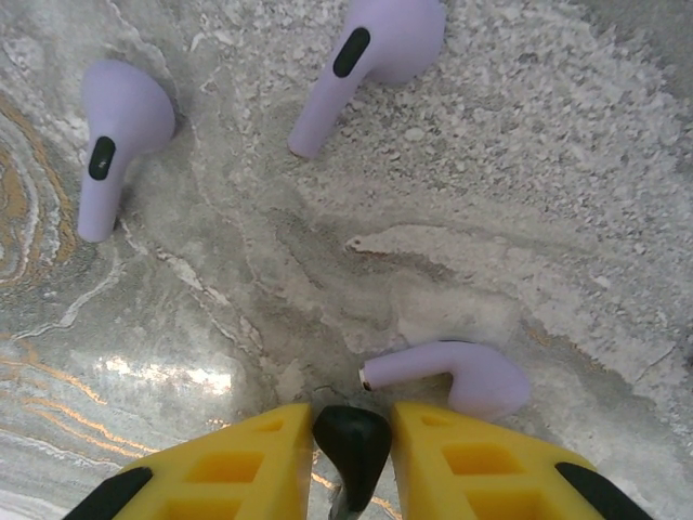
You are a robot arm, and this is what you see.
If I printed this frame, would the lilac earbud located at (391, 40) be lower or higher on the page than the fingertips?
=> higher
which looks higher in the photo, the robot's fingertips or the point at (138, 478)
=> the robot's fingertips
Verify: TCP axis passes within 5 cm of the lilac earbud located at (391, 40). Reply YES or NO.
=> NO
